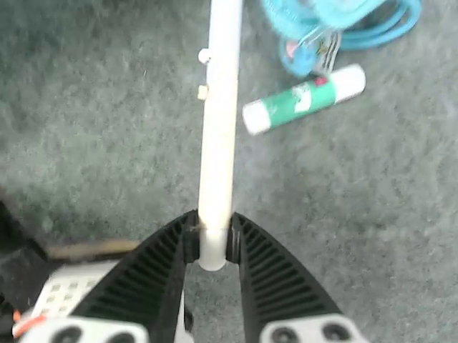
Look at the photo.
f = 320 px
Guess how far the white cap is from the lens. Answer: Seen from the camera, the white cap lies at a depth of 23.3 cm.
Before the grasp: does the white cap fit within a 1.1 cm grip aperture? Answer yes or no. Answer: No.
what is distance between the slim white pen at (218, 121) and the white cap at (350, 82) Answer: The estimated distance from the white cap to the slim white pen is 14.7 cm.
